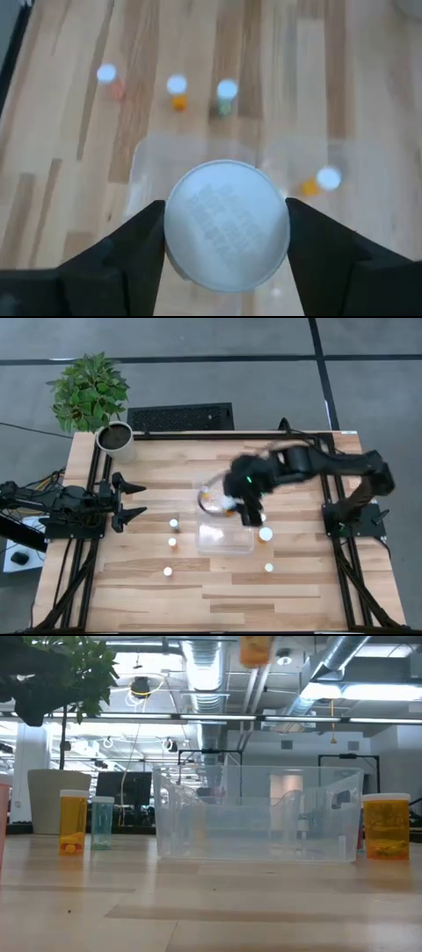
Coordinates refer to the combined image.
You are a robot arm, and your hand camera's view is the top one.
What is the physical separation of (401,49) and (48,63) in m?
0.560

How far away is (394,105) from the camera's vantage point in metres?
0.443

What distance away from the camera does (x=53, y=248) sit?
1.201 feet

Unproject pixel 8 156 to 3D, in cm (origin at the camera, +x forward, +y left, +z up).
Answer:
(39.5, 30.2, 0.2)

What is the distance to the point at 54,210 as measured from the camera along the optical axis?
1.244 feet

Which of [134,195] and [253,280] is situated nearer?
[253,280]

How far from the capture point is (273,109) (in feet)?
1.423

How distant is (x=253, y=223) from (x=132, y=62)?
413 mm

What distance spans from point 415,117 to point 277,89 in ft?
0.664

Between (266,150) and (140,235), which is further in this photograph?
(266,150)

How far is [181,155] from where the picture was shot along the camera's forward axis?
0.408 m

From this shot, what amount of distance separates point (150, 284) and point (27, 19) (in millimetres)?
549

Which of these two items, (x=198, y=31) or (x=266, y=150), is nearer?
(x=266, y=150)

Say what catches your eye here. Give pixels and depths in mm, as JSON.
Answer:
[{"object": "medicine bottle", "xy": [228, 223], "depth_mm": 95}]

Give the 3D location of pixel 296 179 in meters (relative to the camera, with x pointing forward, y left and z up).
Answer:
(0.407, -0.118, -0.030)

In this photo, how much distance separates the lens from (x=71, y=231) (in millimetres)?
373

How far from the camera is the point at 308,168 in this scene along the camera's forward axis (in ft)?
1.353

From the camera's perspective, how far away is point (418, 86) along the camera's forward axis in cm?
45.3
